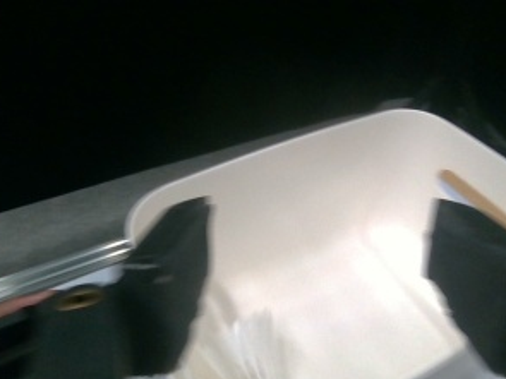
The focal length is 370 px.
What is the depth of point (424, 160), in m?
0.334
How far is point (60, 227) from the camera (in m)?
1.348
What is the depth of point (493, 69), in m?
1.276
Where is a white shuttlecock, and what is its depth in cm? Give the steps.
Pixel: (240, 354)
Edge pixels: (221, 375), (281, 358)
Apparent size = √((281 − 221)² + (375 − 358)²) = 62 px
True size ≈ 5.1 cm
Depth = focal length × true size ÷ apparent size = 370 × 5.1 ÷ 62 = 30.4 cm
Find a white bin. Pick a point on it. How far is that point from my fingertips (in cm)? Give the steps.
Where the fingertips would meet: pixel (311, 227), depth ≈ 11.2 cm
White bin: pixel (321, 199), depth ≈ 34.9 cm
Forward = object depth − fingertip depth = 34.9 − 11.2 = 23.7 cm
Right of the fingertips ≈ 2.8 cm
Down from the fingertips ≈ -1.2 cm
Straight-line distance = √(forward² + right² + down²) = √(23.7² + 2.8² + (-1.2)²) = 23.9 cm
